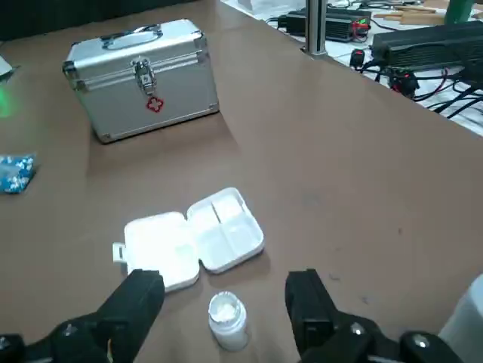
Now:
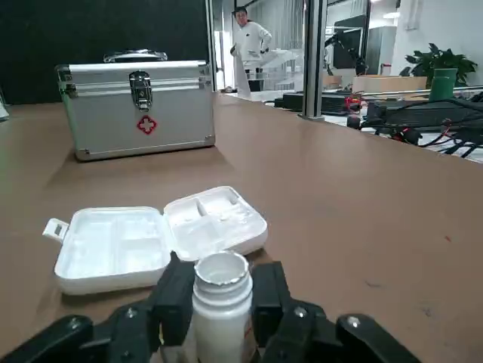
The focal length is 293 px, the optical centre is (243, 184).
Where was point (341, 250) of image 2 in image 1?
[319, 246]
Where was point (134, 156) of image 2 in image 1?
[149, 131]
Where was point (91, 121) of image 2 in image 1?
[105, 109]
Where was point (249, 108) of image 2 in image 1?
[251, 34]
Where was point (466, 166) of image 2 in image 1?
[449, 132]
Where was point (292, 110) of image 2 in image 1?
[295, 34]
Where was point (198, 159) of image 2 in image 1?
[206, 133]
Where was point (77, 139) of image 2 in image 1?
[96, 125]
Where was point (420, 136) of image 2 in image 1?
[418, 86]
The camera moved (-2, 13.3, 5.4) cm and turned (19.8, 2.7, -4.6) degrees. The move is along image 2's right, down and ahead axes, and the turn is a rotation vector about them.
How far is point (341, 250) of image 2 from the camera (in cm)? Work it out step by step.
Match in image 1: (319, 246)
Lens distortion: small
With the camera's turn undone = (319, 246) rotated by (-19.8, -2.7, 4.6) degrees = (304, 370)
Disparity in y = 370 - 250 = 120 px
Pixels from centre = 370 - 184 = 186 px
Depth = (focal length * move down - pixels from centre * move ahead) / disparity = (293 * 13.3 - 186 * 5.4) / 120 = (3896.9 - 1004.4) / 120 = 2892.5 / 120 = 24.1 cm
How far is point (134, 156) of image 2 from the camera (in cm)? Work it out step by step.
Match in image 1: (149, 131)
Lens distortion: small
With the camera's turn undone = (149, 131) rotated by (-19.8, -2.7, 4.6) degrees = (135, 225)
Disparity in y = 225 - 156 = 69 px
Pixels from centre = 225 - 184 = 41 px
Depth = (focal length * move down - pixels from centre * move ahead) / disparity = (293 * 13.3 - 41 * 5.4) / 69 = (3896.9 - 221.4) / 69 = 3675.5 / 69 = 53.3 cm
